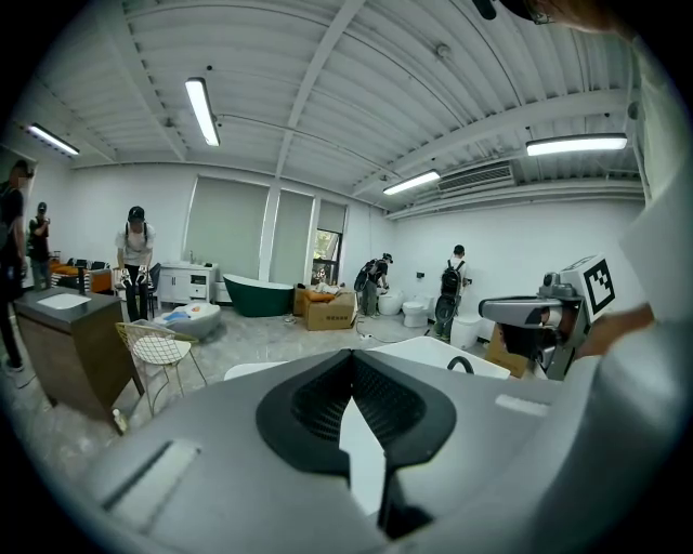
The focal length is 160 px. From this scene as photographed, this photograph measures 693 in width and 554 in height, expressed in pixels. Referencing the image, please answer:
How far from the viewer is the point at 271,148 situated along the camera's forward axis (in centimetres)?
209.5

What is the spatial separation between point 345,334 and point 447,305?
5.389 ft

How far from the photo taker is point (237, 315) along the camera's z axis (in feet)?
7.821

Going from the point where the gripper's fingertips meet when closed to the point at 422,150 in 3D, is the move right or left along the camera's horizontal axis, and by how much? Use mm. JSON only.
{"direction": "right", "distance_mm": 986}

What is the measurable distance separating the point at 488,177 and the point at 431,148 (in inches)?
38.65

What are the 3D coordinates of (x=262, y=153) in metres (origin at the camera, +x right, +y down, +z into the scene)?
(-1.439, -2.077, 2.192)

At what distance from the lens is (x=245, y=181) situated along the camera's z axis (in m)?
2.583

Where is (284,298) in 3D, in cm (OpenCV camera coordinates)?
(-110.2, 38.4, 271.0)

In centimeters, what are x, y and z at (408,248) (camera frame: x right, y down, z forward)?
(153.1, -69.9, 395.7)

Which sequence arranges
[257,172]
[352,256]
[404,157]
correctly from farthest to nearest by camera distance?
[352,256] → [257,172] → [404,157]

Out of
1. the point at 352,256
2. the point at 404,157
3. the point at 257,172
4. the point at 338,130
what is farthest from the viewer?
the point at 352,256

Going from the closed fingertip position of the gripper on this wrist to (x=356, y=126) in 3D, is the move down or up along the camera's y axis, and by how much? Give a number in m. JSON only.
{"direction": "up", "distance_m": 1.888}

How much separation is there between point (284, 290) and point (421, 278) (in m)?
2.941

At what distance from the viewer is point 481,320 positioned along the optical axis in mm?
2131

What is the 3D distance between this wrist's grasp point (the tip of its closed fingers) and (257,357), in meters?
1.867

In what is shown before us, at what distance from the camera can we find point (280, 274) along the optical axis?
324.3 cm

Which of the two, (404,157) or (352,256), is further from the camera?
(352,256)

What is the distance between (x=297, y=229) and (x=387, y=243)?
2349mm

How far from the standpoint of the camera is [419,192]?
3088 mm

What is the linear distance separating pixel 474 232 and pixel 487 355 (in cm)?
217.4

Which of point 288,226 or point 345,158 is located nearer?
point 345,158

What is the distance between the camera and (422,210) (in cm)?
325.0

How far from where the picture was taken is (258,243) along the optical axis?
2.937 meters

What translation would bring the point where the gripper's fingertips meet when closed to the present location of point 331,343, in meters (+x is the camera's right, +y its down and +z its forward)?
(-0.223, 0.849, 1.971)

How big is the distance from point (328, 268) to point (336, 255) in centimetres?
36.5

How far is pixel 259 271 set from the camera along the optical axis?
9.706ft
